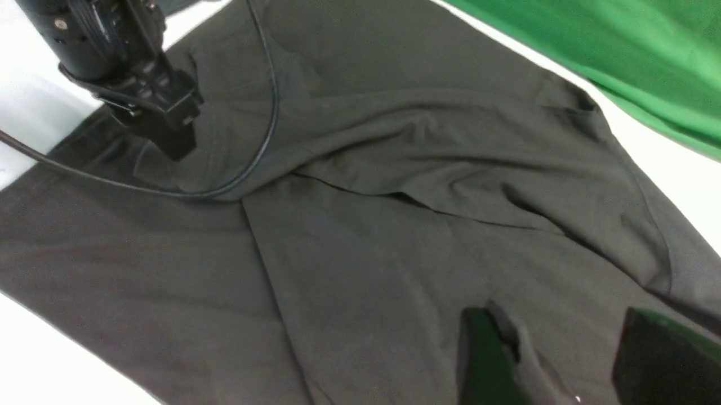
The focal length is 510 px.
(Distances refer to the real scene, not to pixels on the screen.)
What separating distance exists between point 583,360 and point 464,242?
13.8 centimetres

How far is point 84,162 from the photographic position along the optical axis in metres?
0.451

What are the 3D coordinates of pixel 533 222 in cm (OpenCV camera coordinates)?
(15.2, 1.0, 47.9)

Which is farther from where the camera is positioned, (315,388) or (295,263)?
(295,263)

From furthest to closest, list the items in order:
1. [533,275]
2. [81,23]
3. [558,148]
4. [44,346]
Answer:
[558,148]
[533,275]
[44,346]
[81,23]

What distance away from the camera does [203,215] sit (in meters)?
0.443

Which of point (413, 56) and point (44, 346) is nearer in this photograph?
point (44, 346)

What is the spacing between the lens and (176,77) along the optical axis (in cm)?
33.7

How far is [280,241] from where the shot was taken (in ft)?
1.442

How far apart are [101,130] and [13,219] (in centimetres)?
10.4

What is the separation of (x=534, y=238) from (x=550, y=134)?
0.124 metres

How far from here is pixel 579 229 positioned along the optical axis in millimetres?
483

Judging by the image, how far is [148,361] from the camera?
0.384m

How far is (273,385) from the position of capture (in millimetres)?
387

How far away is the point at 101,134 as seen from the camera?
0.465m

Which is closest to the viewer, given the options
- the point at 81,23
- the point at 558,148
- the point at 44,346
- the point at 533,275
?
the point at 81,23

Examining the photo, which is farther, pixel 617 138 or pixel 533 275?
pixel 617 138

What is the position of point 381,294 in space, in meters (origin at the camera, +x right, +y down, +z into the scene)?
(0.009, 0.070, 0.429)

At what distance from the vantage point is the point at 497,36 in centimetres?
59.0

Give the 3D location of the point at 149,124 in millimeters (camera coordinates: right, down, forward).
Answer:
(-152, -60, 352)

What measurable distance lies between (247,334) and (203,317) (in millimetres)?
37

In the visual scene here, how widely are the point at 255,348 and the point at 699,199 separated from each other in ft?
1.491

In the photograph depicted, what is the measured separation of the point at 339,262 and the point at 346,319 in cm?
5.0
